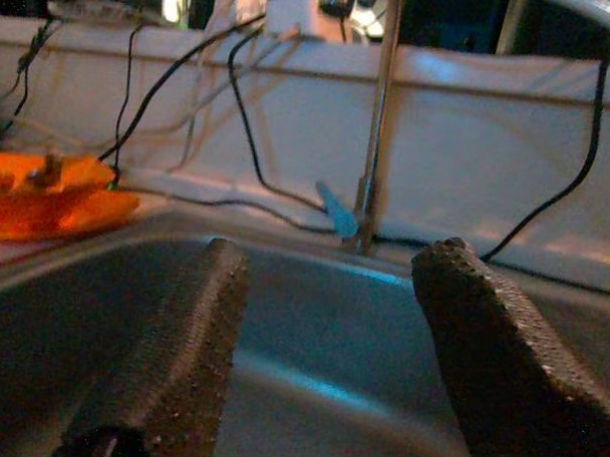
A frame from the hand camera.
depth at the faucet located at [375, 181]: 46cm
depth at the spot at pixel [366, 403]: 46cm
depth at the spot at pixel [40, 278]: 36cm
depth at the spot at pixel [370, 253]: 48cm
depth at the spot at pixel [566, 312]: 38cm
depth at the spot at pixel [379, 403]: 45cm
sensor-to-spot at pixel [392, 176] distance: 49cm
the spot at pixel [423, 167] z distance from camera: 47cm
